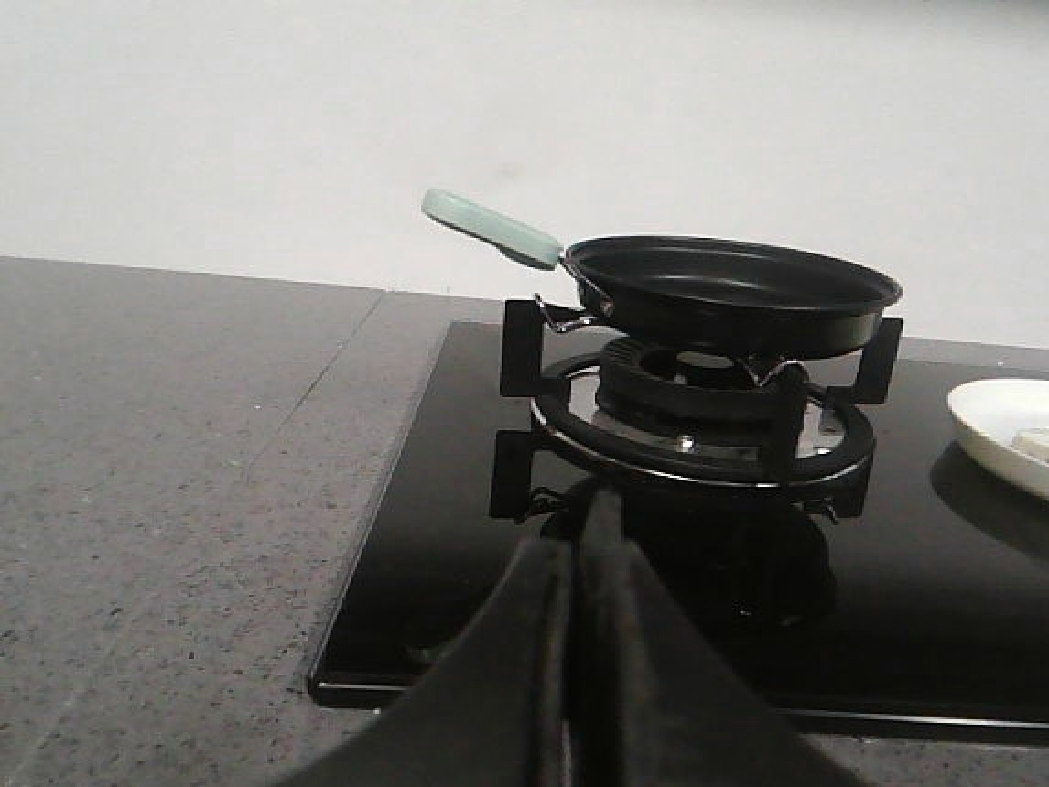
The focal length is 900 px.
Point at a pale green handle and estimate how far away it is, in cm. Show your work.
Location: (526, 246)
Edges: (423, 199), (559, 259)
Apparent span = √((559 − 423)² + (259 − 199)²) = 149 px
True span ≈ 6.2 cm
Depth = focal length × true span ÷ apparent span = 900 × 6.2 ÷ 149 = 37.4 cm
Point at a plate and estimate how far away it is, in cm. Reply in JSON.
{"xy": [991, 410], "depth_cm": 50.9}
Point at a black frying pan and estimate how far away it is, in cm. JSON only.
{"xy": [729, 306], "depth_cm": 37.0}
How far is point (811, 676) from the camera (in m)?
0.28
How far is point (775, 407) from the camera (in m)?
0.40
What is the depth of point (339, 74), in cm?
66.4
